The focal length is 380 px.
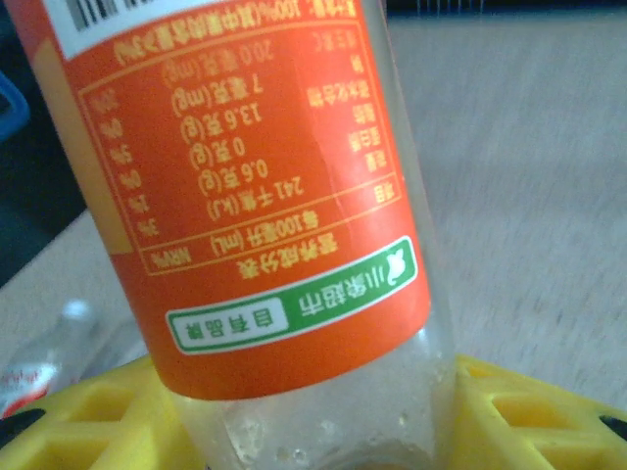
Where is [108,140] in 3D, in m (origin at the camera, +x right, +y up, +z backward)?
(-0.029, 0.013, -0.053)

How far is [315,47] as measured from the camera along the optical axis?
2.10 inches

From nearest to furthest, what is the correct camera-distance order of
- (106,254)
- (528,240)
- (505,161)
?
(528,240)
(505,161)
(106,254)

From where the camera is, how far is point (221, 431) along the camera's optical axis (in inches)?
2.40

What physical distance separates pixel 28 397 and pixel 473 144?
19.25 inches

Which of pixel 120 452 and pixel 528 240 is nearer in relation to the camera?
pixel 120 452

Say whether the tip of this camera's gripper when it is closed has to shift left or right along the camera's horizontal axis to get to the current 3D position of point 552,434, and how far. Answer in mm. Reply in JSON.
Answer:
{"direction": "right", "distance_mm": 34}

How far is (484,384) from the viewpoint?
0.239 feet

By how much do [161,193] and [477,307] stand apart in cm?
30.6

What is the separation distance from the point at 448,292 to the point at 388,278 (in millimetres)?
288

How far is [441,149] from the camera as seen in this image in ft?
1.439

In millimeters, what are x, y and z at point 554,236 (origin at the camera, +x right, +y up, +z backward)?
(211, -2, -330)

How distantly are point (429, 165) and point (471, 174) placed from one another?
0.154ft

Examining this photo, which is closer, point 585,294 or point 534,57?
point 585,294

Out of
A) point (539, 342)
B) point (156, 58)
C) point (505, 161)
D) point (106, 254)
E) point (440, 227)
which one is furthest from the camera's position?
point (106, 254)

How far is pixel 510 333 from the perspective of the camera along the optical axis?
0.289 metres

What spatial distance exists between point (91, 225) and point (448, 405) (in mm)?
584

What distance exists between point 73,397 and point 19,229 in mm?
564

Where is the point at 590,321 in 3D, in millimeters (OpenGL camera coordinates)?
(205, -64, -279)

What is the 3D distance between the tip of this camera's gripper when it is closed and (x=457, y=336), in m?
0.240

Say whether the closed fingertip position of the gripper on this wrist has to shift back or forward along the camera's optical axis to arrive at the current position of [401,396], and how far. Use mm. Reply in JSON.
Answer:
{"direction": "back", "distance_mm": 32}

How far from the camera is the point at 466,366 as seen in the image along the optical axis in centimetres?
7.9

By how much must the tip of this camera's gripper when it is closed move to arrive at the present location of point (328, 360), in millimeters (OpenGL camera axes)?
(1, 16, 37)

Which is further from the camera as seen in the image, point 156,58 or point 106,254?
point 106,254

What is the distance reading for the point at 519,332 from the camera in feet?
0.944

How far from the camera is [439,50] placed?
0.578 meters

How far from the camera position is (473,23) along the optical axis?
0.600m
